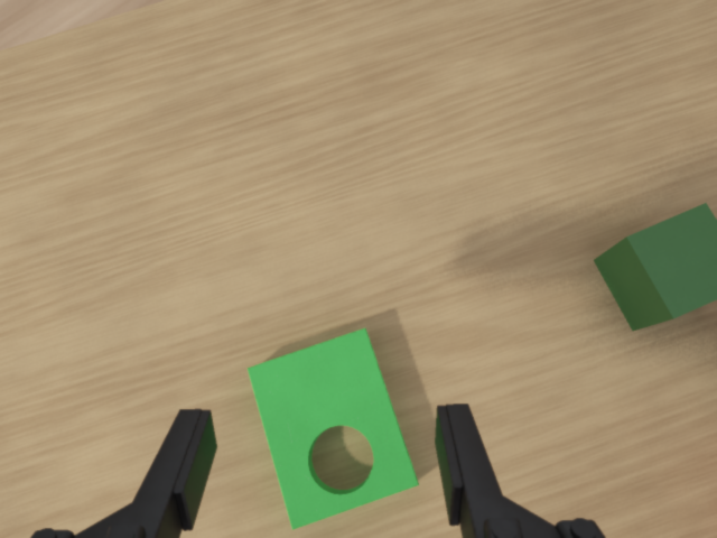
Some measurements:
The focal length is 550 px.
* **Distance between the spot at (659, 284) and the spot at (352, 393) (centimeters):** 11.7 centimetres
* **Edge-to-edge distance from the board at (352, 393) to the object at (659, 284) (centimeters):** 9.9 centimetres
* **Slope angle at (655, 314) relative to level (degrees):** 90 deg
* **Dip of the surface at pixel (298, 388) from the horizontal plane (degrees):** 0 deg
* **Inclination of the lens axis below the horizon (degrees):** 76 deg
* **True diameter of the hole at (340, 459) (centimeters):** 2.4 centimetres
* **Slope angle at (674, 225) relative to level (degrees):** 0 deg
